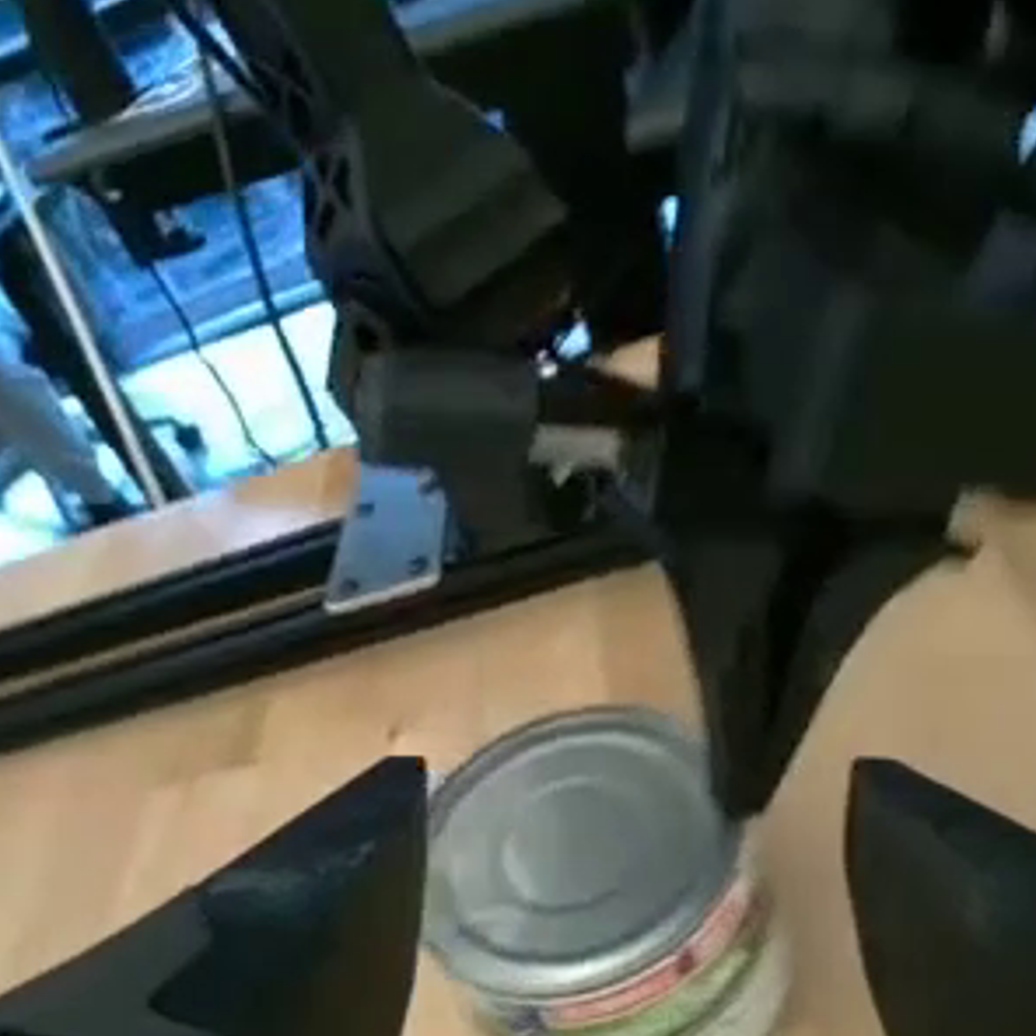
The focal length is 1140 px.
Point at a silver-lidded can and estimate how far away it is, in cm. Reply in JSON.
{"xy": [600, 915], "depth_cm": 25.2}
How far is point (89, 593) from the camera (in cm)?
57.9
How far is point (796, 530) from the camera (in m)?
0.234
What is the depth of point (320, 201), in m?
0.371
